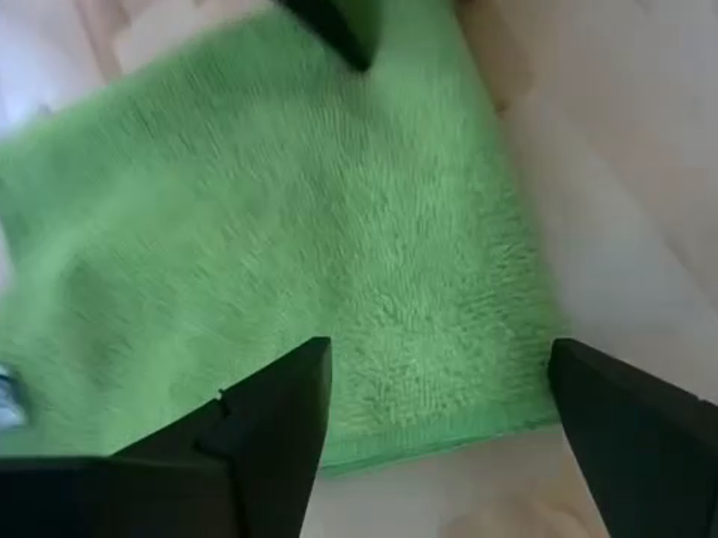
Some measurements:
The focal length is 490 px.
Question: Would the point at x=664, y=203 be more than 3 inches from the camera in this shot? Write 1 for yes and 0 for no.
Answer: 1

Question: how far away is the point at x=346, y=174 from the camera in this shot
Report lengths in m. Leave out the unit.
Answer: 0.152

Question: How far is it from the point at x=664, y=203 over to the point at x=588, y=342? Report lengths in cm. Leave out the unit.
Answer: 4.0

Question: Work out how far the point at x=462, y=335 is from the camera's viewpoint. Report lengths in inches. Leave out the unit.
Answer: 5.0

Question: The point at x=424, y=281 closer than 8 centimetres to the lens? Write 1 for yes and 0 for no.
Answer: 0

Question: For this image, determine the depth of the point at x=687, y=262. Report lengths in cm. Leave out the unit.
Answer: 11.1

